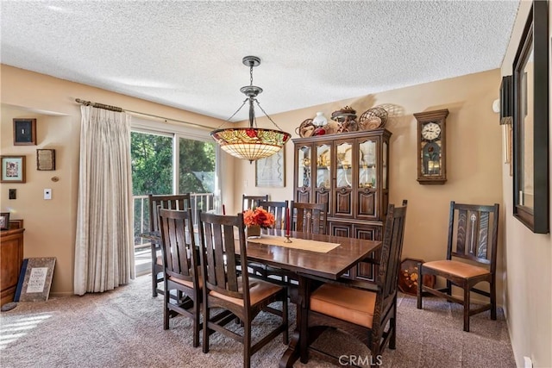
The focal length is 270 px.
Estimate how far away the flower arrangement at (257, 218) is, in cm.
246.5
